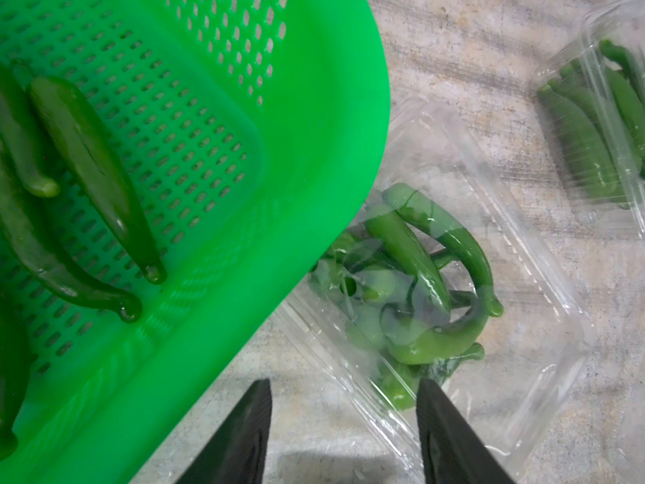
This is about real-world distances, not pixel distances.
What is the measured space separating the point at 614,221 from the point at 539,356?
5.86 inches

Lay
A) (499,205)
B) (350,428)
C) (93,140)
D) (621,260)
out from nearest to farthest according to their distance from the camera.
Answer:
1. (93,140)
2. (350,428)
3. (499,205)
4. (621,260)

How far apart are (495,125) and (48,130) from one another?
28.6cm

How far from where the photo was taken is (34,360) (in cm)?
15.7

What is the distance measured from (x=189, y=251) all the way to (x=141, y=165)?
50 millimetres

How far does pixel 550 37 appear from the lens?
0.827ft

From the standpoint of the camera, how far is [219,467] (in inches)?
2.58

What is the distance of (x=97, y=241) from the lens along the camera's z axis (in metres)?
0.163

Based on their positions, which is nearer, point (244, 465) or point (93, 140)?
point (244, 465)

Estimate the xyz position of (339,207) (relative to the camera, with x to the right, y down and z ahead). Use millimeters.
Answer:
(6, -11, 98)

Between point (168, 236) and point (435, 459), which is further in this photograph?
point (168, 236)

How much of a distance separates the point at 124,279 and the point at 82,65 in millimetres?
108

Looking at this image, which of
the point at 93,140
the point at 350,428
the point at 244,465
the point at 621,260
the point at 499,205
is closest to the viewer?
the point at 244,465

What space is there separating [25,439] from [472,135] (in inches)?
12.41

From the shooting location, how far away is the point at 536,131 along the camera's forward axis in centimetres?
24.3

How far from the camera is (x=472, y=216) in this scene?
0.223 meters

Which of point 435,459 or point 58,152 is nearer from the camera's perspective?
point 435,459

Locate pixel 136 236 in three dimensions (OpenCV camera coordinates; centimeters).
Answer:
(-8.9, -0.3, 15.0)

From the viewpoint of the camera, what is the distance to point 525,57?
0.244m

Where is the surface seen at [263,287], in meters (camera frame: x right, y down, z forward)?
(-0.017, 0.013, 0.091)

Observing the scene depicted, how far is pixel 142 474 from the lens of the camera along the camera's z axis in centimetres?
16.9

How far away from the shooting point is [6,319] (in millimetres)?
142

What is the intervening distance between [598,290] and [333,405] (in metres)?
0.257
